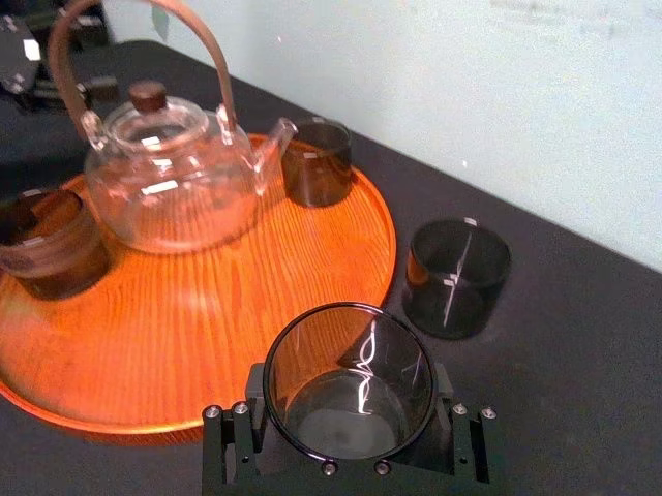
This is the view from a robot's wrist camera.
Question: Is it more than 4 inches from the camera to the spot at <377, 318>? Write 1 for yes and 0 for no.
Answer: 1

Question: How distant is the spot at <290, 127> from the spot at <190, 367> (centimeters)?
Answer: About 20.0 centimeters.

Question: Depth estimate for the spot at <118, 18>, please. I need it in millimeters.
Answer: About 893 millimeters.

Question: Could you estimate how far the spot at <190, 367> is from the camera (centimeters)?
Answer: About 26.7 centimeters.

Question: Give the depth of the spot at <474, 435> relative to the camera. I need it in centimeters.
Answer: About 15.0 centimeters.

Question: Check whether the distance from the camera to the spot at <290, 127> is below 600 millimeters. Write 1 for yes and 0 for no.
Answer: 1

